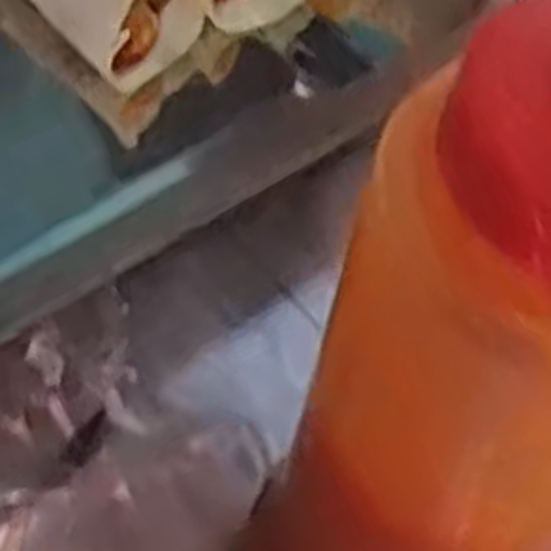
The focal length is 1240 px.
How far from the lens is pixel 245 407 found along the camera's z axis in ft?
1.314

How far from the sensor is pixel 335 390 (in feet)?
0.897

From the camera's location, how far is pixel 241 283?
0.419 meters

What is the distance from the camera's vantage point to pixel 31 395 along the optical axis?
0.364 meters

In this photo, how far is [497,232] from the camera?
20.8 centimetres

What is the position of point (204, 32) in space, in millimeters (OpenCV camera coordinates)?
(-21, -72, 365)

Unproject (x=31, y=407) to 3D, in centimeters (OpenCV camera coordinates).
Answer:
(-7.2, 3.9, 36.3)

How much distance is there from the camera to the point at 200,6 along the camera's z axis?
35.9 cm

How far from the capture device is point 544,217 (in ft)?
0.662

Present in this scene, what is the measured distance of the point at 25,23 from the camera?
38.6 cm

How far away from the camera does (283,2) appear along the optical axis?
0.377m

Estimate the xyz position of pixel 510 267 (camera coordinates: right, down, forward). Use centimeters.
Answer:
(3.8, -0.1, 20.8)
